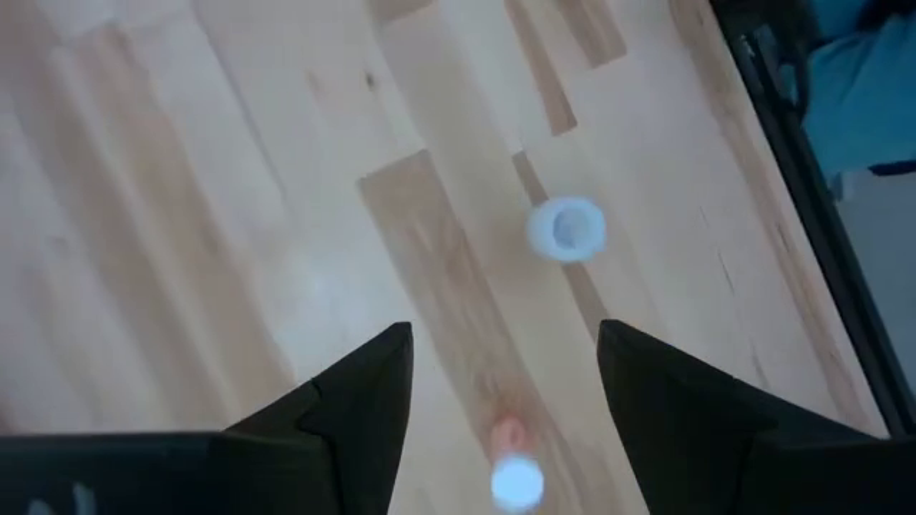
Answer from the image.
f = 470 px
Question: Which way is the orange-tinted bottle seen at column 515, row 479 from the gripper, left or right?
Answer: right

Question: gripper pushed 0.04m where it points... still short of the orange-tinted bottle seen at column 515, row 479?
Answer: Yes

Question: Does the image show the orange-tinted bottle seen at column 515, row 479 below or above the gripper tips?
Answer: Below

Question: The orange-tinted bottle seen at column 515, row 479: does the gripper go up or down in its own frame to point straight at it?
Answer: Down

